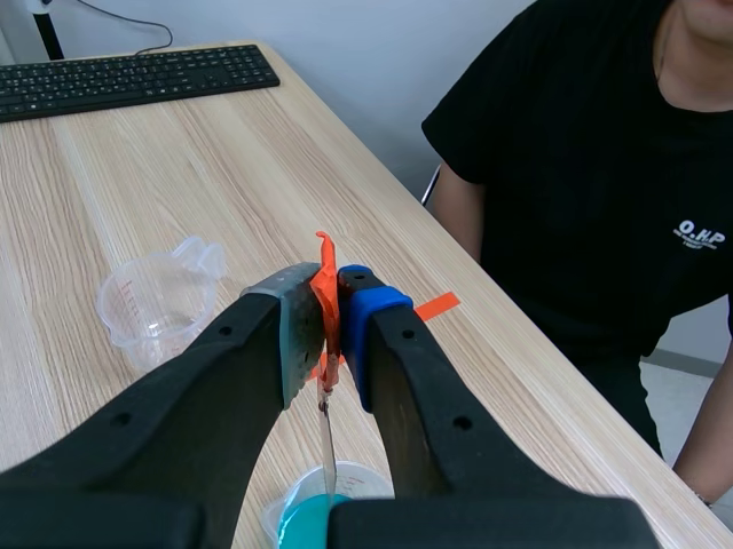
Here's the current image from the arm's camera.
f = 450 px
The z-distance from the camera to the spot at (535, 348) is 0.524 meters.
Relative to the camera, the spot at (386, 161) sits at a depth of 1.014 meters.
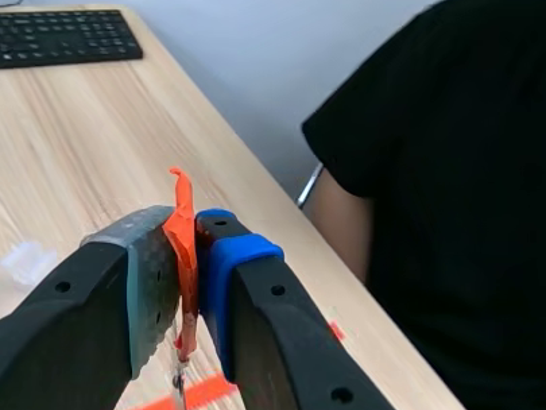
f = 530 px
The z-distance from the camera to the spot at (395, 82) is 0.608 meters.
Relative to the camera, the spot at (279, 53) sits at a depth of 0.901 meters.
